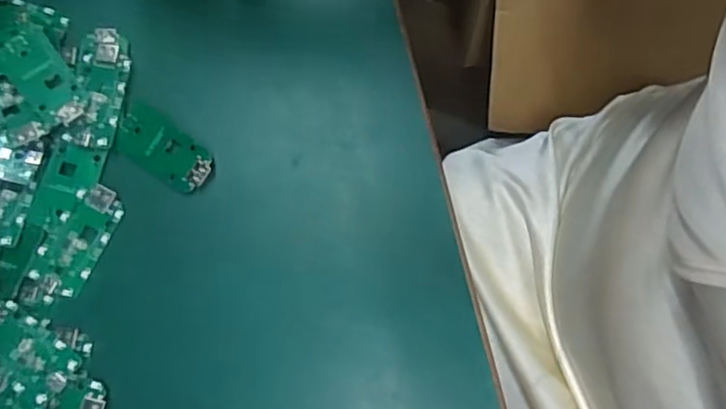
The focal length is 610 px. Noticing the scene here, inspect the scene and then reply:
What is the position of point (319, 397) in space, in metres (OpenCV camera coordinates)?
(-0.023, 0.100, 0.320)

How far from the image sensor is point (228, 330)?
1.085ft

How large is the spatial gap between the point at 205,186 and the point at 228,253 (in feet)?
0.135

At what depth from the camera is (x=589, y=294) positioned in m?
0.393

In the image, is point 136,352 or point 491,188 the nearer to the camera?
point 136,352

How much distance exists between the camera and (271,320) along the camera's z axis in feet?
1.093

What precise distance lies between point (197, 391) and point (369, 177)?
0.149 meters

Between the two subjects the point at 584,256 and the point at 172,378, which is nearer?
the point at 172,378

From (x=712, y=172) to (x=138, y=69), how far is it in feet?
1.020

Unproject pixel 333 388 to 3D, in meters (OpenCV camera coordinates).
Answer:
(-0.015, 0.096, 0.321)

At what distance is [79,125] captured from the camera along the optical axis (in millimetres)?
357

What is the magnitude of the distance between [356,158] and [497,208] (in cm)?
17.2

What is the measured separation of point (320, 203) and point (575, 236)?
19.1 cm

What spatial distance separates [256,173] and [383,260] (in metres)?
0.089

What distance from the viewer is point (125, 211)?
352 mm

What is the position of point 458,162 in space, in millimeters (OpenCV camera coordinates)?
(81, -35, 521)

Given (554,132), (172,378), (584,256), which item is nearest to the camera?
(172,378)

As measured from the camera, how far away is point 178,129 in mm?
358

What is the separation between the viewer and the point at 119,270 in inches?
13.56

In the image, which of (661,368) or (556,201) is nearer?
(661,368)

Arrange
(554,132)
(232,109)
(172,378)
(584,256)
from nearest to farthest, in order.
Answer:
1. (172,378)
2. (232,109)
3. (584,256)
4. (554,132)

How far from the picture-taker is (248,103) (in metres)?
0.365

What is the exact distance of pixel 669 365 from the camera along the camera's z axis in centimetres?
33.0
